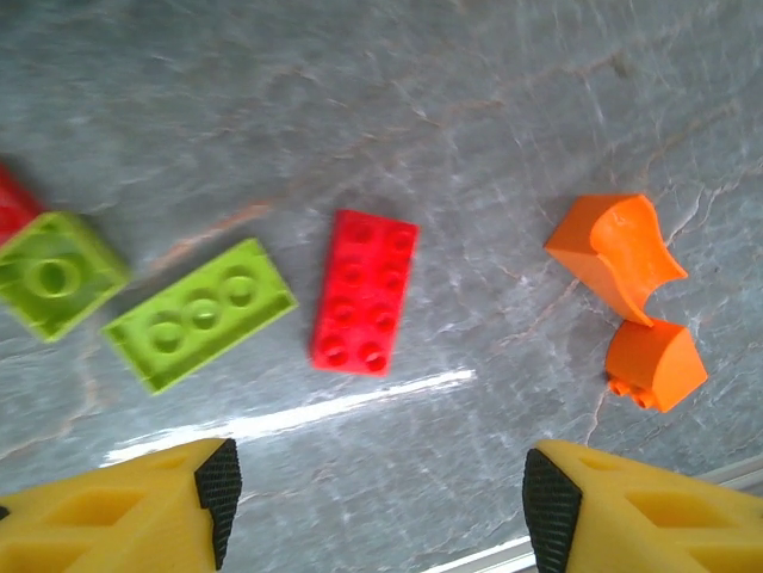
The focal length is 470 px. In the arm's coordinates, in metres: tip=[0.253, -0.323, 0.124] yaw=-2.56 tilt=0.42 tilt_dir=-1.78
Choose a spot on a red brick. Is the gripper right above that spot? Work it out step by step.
Red brick: pixel (366, 290)
Going straight down, the gripper lands at: (310, 339)
Error right in the image ~ 0.022 m
Error up in the image ~ 0.019 m
Image right, in the arm's axes = (cos(yaw), sin(yaw)) = (cos(-2.56), sin(-2.56)) = (-0.836, -0.549)
Image up, in the arm's axes = (-sin(yaw), cos(yaw)) = (0.549, -0.836)
Move = error right * image right + error up * image up = 0.022 * (-0.836, -0.549) + 0.019 * (0.549, -0.836) = (-0.008, -0.028) m
New position = tip + move = (0.253, -0.323) + (-0.008, -0.028) = (0.245, -0.351) m
Distance to move = sqrt((-0.008)**2 + (-0.028)**2) = 0.029 m
Lined up (within 0.02 m)? 0.029 >= 0.02, so no
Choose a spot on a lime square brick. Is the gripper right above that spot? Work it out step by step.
Lime square brick: pixel (54, 272)
Going straight down, the gripper lands at: (310, 339)
Error right in the image ~ -0.086 m
Error up in the image ~ 0.031 m
Image right, in the arm's axes = (cos(yaw), sin(yaw)) = (cos(-2.56), sin(-2.56)) = (-0.836, -0.549)
Image up, in the arm's axes = (-sin(yaw), cos(yaw)) = (0.549, -0.836)
Move = error right * image right + error up * image up = -0.086 * (-0.836, -0.549) + 0.031 * (0.549, -0.836) = (0.089, 0.021) m
New position = tip + move = (0.253, -0.323) + (0.089, 0.021) = (0.342, -0.302) m
Distance to move = sqrt(0.089**2 + 0.021**2) = 0.091 m
Lined up (within 0.02 m)? 0.091 >= 0.02, so no
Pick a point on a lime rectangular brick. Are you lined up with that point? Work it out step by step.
Lime rectangular brick: pixel (200, 313)
Going straight down, the gripper lands at: (310, 339)
Error right in the image ~ -0.041 m
Error up in the image ~ 0.012 m
Image right, in the arm's axes = (cos(yaw), sin(yaw)) = (cos(-2.56), sin(-2.56)) = (-0.836, -0.549)
Image up, in the arm's axes = (-sin(yaw), cos(yaw)) = (0.549, -0.836)
Move = error right * image right + error up * image up = -0.041 * (-0.836, -0.549) + 0.012 * (0.549, -0.836) = (0.041, 0.012) m
New position = tip + move = (0.253, -0.323) + (0.041, 0.012) = (0.294, -0.311) m
Distance to move = sqrt(0.041**2 + 0.012**2) = 0.043 m
Lined up (within 0.02 m)? 0.043 >= 0.02, so no
